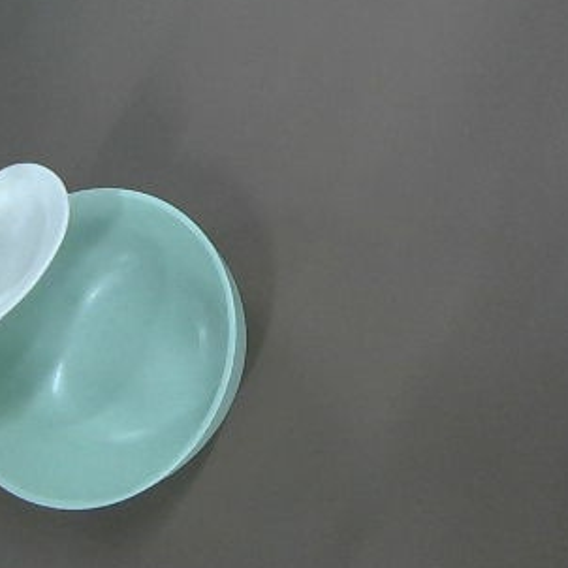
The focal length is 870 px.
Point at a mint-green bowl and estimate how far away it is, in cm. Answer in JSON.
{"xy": [102, 382], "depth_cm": 41.0}
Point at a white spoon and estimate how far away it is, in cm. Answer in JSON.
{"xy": [10, 232], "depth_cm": 33.6}
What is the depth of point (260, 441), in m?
0.396
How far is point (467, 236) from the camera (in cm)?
40.0
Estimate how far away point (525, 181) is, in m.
0.401
